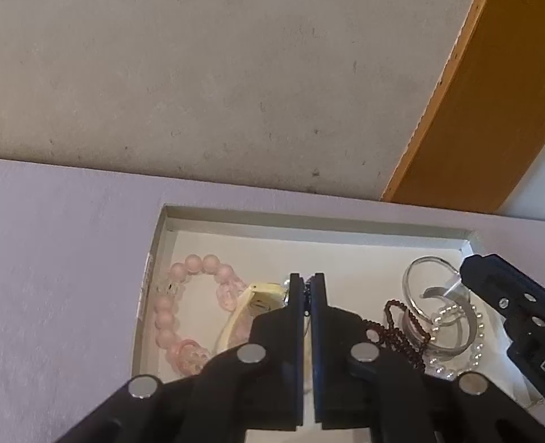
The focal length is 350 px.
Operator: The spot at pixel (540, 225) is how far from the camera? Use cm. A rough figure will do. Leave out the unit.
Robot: 39
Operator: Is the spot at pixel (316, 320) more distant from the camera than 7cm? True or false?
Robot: true
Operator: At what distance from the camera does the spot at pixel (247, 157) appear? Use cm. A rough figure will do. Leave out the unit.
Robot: 34
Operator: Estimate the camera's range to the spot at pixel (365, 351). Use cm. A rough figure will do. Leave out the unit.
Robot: 8
